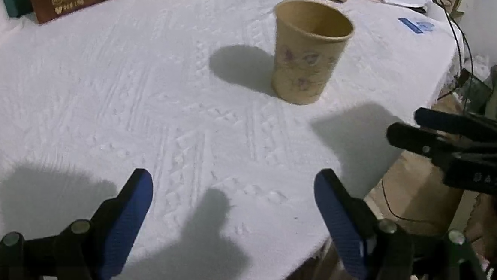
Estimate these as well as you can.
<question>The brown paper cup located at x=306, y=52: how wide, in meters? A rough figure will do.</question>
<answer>It's about 0.06 m across.</answer>
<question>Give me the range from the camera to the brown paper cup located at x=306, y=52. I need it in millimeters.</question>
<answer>About 204 mm.</answer>
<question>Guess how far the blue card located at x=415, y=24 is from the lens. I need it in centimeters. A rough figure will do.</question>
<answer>I'd say 42 cm.</answer>
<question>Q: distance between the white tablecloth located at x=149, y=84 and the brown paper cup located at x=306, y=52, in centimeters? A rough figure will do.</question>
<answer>They're about 16 cm apart.</answer>
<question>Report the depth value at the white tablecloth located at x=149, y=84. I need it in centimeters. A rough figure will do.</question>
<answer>Looks like 27 cm.</answer>
